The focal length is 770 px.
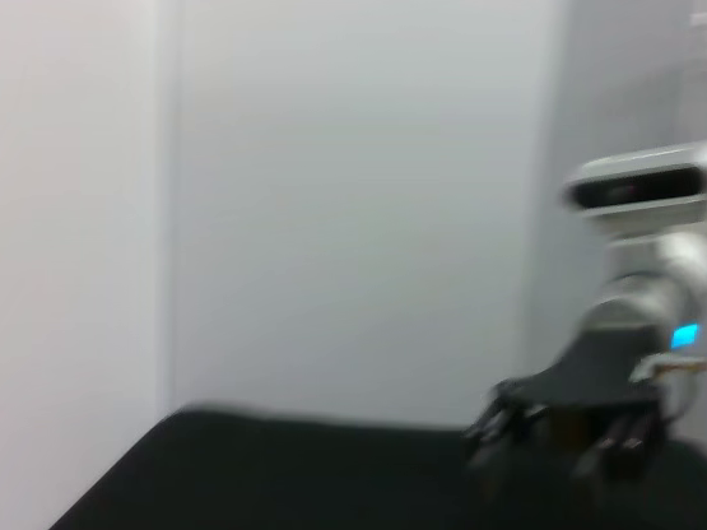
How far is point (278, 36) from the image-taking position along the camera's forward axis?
80.3 centimetres

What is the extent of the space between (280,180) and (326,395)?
0.815 feet

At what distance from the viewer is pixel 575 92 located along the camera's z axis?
2.785 feet

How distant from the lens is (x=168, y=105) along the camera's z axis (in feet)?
2.674

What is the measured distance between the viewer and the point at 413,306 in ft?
2.813

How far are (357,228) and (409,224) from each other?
5.7cm

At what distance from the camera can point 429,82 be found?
81.5 cm

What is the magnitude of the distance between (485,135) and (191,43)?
32.2cm

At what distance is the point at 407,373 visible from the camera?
34.39 inches

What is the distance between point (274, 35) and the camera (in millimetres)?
803

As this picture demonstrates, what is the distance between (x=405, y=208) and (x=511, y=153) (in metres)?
0.127

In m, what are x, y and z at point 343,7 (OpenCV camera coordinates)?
(-0.011, -0.266, 0.799)

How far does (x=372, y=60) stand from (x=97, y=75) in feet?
0.902

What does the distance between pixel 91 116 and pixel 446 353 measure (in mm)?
445

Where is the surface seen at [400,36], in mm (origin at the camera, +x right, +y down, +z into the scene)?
(49, -238, 806)

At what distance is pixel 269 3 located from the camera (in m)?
0.797

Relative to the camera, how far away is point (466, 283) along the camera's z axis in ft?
2.802

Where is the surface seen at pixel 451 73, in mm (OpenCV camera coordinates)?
(103, -201, 814)
